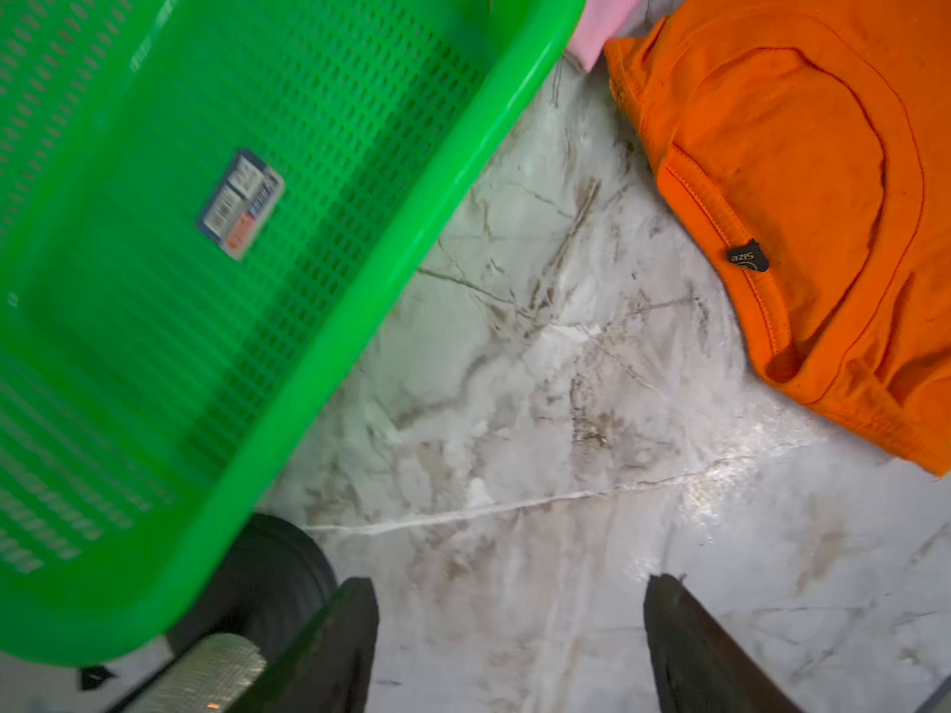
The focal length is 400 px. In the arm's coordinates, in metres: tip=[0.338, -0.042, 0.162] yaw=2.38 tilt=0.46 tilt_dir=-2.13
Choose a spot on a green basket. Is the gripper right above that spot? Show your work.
Green basket: at (372, 316)
Spot straight below the gripper: (539, 451)
Offset right in the picture ≈ -0.061 m
Offset up in the picture ≈ 0.068 m
Picture right, in the arm's axes = (cos(yaw), sin(yaw)) = (cos(2.38), sin(2.38)) = (-0.724, 0.690)
Picture up, in the arm's axes = (-sin(yaw), cos(yaw)) = (-0.690, -0.724)
Move = offset right × picture right + offset up × picture up = -0.061 × (-0.724, 0.690) + 0.068 × (-0.690, -0.724) = (-0.003, -0.091) m
Target = tip + move = (0.338, -0.042) + (-0.003, -0.091) = (0.335, -0.133) m
Length of the move = √((-0.003)² + (-0.091)²) = 0.091 m
Lined up (within 0.02 m)? 0.091 ≥ 0.02, so no
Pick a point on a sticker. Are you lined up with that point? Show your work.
Sticker: at (239, 204)
Spot straight below the gripper: (539, 451)
Offset right in the picture ≈ -0.181 m
Offset up in the picture ≈ 0.140 m
Picture right, in the arm's axes = (cos(yaw), sin(yaw)) = (cos(2.38), sin(2.38)) = (-0.724, 0.690)
Picture up, in the arm's axes = (-sin(yaw), cos(yaw)) = (-0.690, -0.724)
Move = offset right × picture right + offset up × picture up = -0.181 × (-0.724, 0.690) + 0.140 × (-0.690, -0.724) = (0.034, -0.226) m
Target = tip + move = (0.338, -0.042) + (0.034, -0.226) = (0.372, -0.268) m
Length of the move = √(0.034² + (-0.226)²) = 0.229 m
Lined up (within 0.02 m)? 0.229 ≥ 0.02, so no
